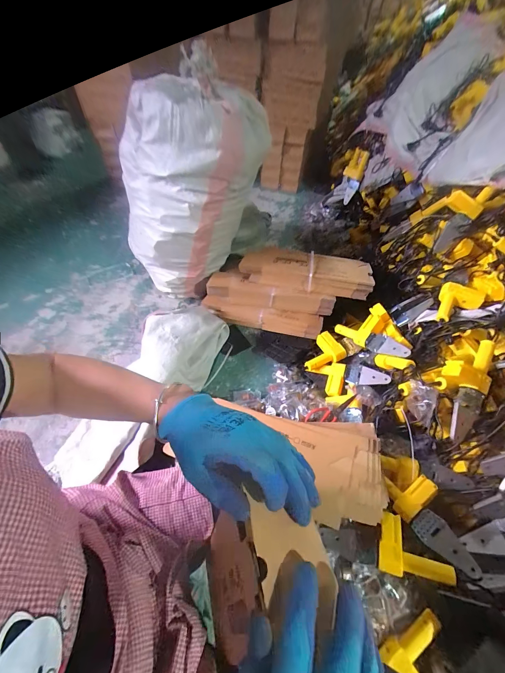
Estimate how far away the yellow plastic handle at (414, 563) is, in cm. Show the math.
Edge pixels: (382, 516), (456, 585)
True size ~ 22.7 cm
Size in the image = sqrt((456 - 382)**2 + (585 - 516)**2) = 101 px
Focal length ~ 280 px
Depth = focal length * true size / size in the image = 280 * 22.7 / 101 = 62.9 cm
